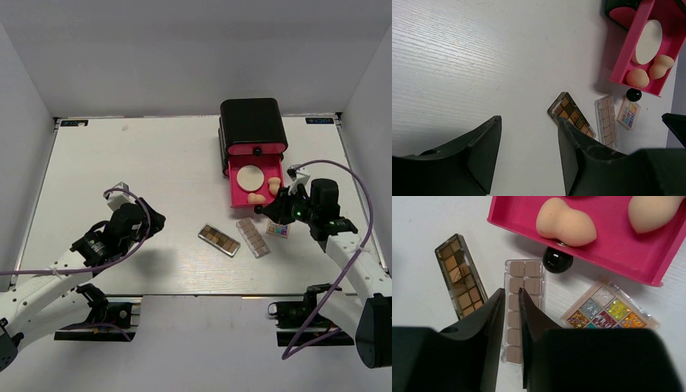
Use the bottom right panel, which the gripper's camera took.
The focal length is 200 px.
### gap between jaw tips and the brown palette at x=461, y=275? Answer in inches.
7 inches, roughly.

